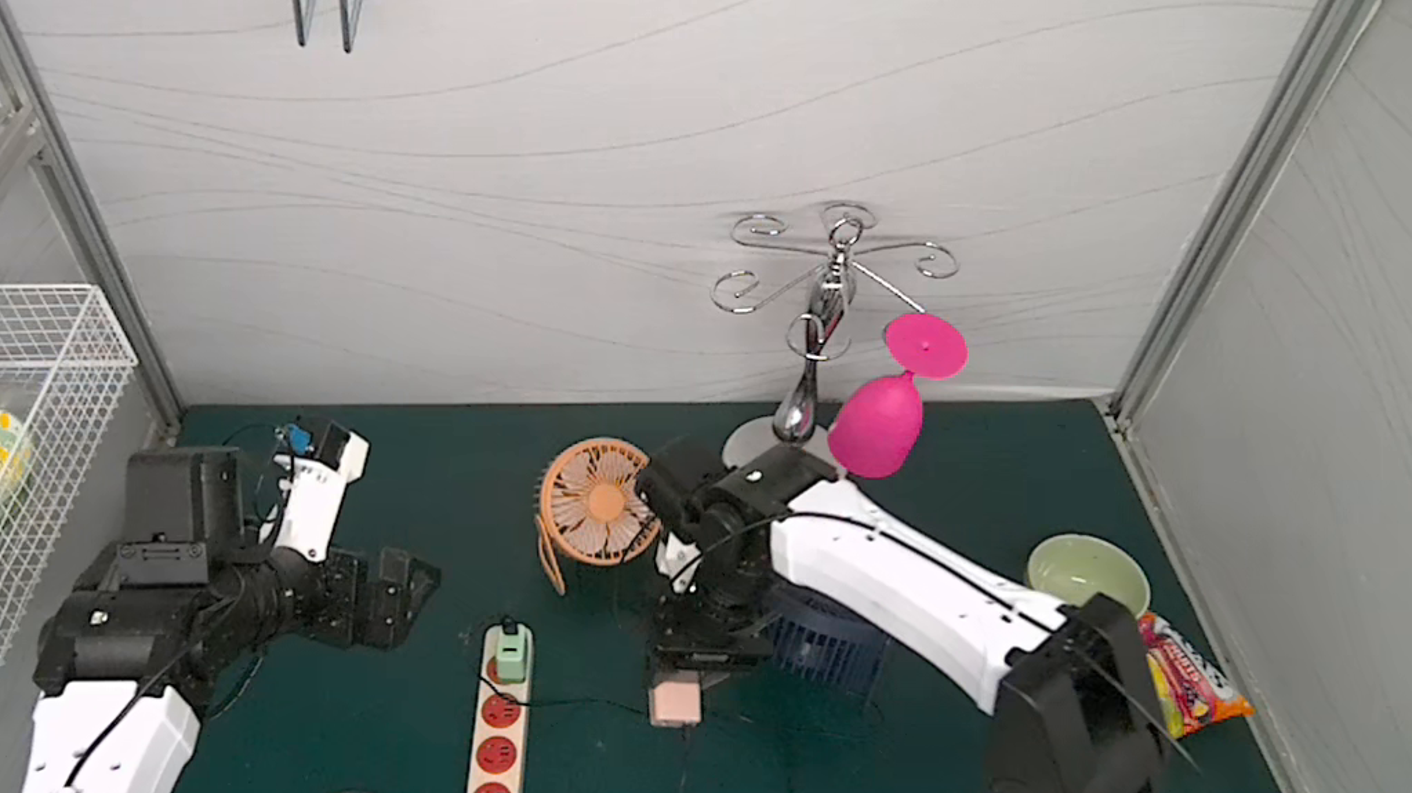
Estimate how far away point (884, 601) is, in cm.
60.3
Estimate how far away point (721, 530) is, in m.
0.67
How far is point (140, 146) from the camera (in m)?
1.00
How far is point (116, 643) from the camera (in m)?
0.51
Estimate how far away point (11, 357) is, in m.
0.82
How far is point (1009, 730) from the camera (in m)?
0.53
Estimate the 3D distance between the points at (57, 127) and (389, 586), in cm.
64.0
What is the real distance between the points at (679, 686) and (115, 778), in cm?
49.5
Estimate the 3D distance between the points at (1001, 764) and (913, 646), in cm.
8.7
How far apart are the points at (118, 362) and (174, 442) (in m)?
0.45
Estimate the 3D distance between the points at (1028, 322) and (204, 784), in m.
1.02
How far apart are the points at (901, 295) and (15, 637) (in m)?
0.77
